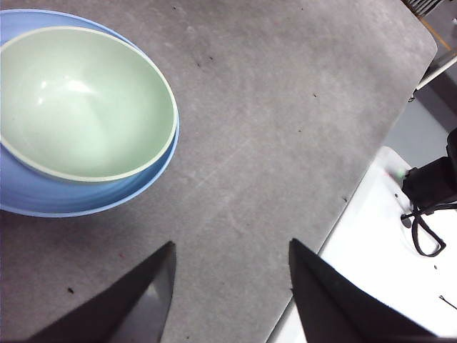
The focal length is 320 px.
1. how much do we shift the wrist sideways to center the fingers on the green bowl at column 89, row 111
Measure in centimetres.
left 13.1
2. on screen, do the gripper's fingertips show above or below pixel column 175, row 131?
Below.
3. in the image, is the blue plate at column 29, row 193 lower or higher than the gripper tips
Higher.
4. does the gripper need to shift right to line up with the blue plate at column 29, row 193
No.
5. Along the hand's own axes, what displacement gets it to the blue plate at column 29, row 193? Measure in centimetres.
left 14.3 / down 2.3 / forward 10.3
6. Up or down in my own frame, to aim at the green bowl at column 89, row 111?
up
